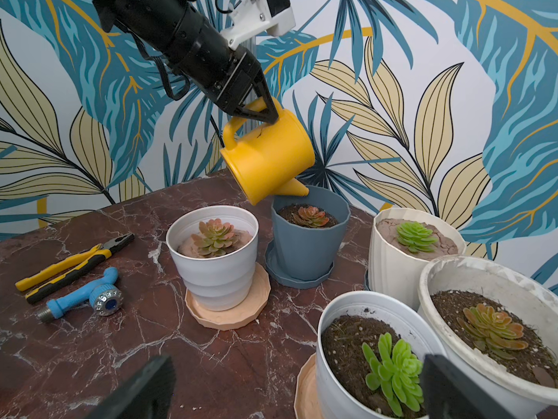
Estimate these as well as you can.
How far into the scene is the faceted blue-grey pot, counting from the camera? In inches, please. Answer in JSON.
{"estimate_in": 16.4}
What's the biggest dimension of the faceted blue-grey pot? In inches, please. Answer in JSON.
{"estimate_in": 6.7}
Next: the reddish rosette succulent or the smooth yellow plastic watering can, which is closer to the camera? Answer in JSON.
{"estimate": "smooth yellow plastic watering can"}
Edge to edge, how wide is the faceted blue-grey pot? In inches, please. Answer in JSON.
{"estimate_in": 4.6}
